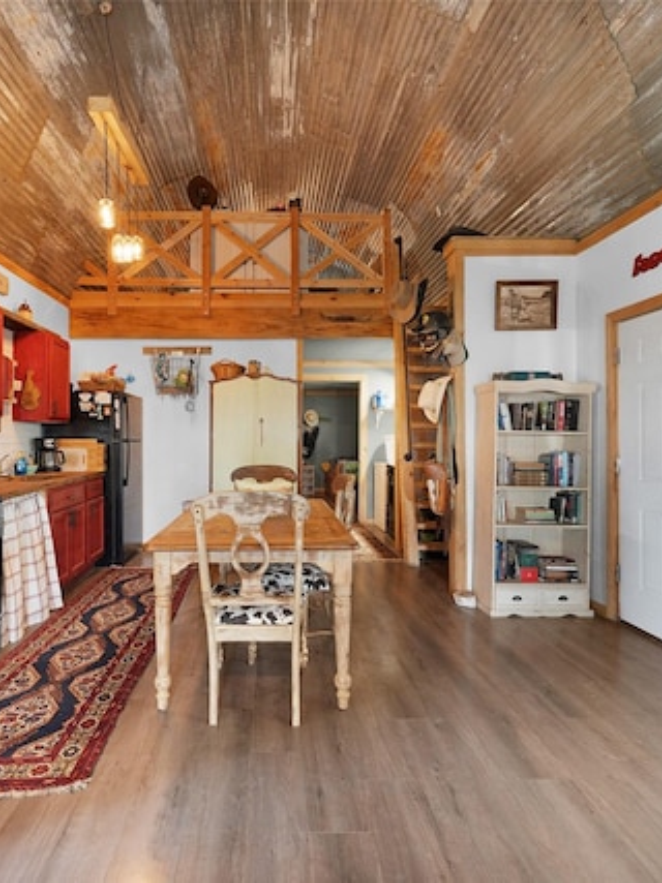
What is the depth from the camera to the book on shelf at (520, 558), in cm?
360.5
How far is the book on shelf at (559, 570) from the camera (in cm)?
359.8
